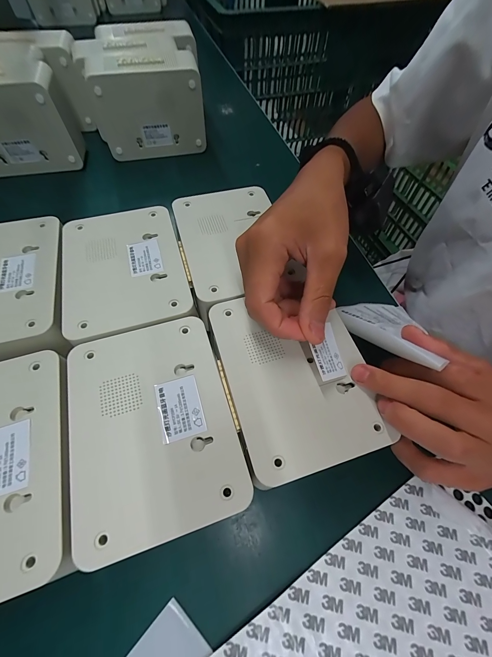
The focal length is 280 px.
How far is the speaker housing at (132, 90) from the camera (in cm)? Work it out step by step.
Endpoints: (139, 23), (139, 159)
Actual size ≈ 21.1 cm
Apparent size = 159 - 23 = 136 px
Distance = focal length * actual size / apparent size = 280 * 21.1 / 136 = 43.4 cm
